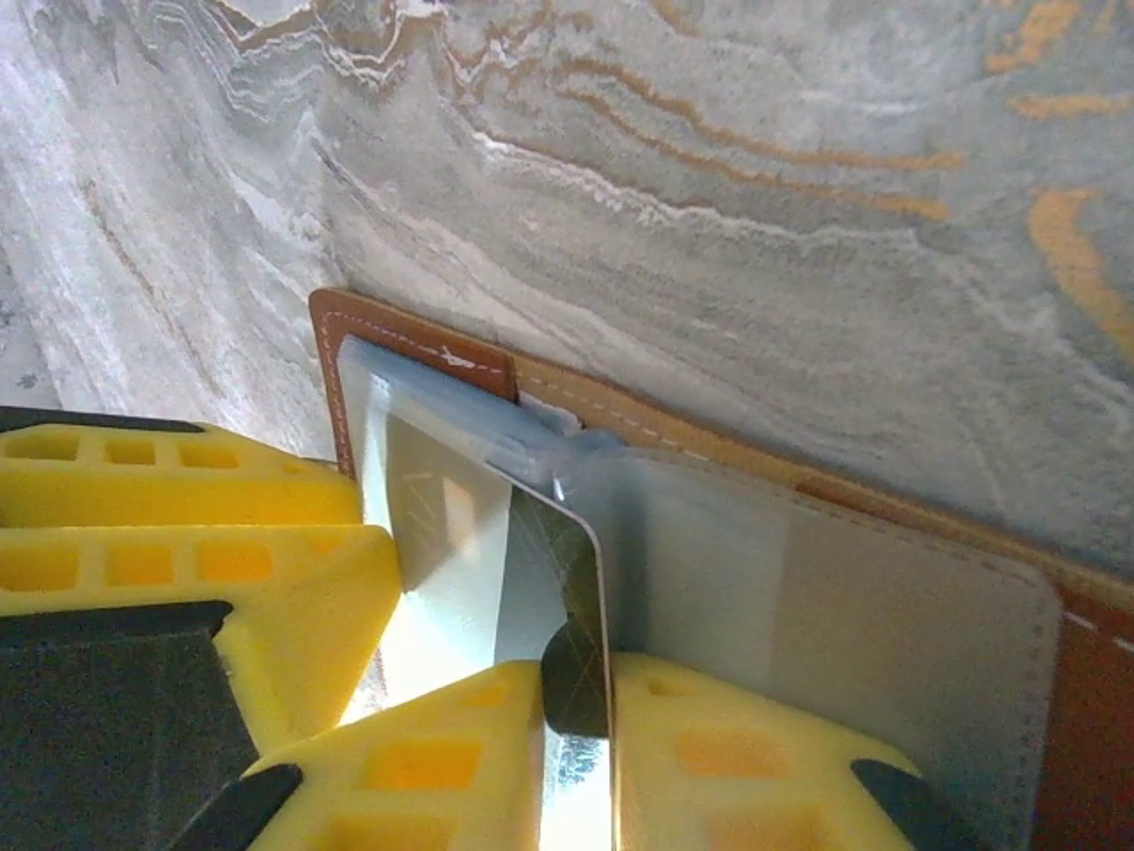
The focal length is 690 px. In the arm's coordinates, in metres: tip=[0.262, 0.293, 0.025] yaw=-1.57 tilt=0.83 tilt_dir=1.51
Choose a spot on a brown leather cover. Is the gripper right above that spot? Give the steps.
Brown leather cover: pixel (1088, 766)
Where the gripper would land: (577, 688)
Error right in the picture ≈ 0.051 m
Error up in the picture ≈ 0.021 m, ignoring height (the point only appears below the landing spot because of the viewpoint)
Picture right, in the arm's axes = (cos(yaw), sin(yaw)) = (cos(-1.57), sin(-1.57)) = (0.001, -1.000)
Picture up, in the arm's axes = (-sin(yaw), cos(yaw)) = (1.000, 0.001)
Move = error right × picture right + error up × picture up = 0.051 × (0.001, -1.000) + 0.021 × (1.000, 0.001) = (0.021, -0.051) m
New position = tip + move = (0.262, 0.293) + (0.021, -0.051) = (0.283, 0.242) m
Distance to move = √(0.021² + (-0.051)²) = 0.055 m
Lined up (within 0.02 m)? 0.055 ≥ 0.02, so no
